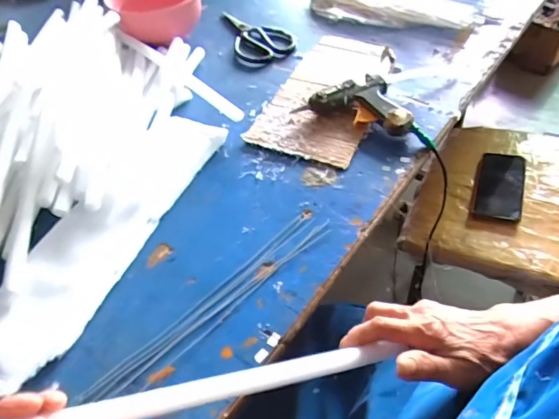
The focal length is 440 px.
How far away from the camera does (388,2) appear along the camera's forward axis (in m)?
0.743

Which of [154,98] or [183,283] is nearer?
[183,283]

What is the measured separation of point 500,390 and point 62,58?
0.672 m

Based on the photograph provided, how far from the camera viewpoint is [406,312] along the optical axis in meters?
0.347

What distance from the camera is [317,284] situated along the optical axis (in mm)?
439

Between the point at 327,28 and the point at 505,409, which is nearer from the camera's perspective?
the point at 505,409

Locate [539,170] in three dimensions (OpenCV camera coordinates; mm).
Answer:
(472, -70, 751)

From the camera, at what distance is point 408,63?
65.7 centimetres

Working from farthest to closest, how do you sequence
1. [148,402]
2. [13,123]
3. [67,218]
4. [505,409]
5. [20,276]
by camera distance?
[13,123] > [67,218] > [20,276] > [148,402] > [505,409]

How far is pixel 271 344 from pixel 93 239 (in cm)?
22.6

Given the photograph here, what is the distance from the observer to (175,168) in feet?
1.836

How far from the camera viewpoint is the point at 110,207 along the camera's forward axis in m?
0.512

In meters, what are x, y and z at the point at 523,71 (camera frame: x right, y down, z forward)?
(0.841, -0.474, 1.440)

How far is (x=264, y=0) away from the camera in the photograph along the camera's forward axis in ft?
2.738

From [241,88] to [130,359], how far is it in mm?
420

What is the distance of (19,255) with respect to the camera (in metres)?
0.459

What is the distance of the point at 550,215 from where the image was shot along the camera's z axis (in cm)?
68.3

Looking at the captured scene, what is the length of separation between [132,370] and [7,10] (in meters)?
0.768

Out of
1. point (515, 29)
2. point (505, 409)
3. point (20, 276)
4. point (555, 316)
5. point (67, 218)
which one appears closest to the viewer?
point (505, 409)

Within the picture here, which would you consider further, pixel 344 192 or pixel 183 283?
pixel 344 192

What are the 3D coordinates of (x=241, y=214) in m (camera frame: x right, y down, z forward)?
(-0.042, 0.006, 0.514)

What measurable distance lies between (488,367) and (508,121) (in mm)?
1399

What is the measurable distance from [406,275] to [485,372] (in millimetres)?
925
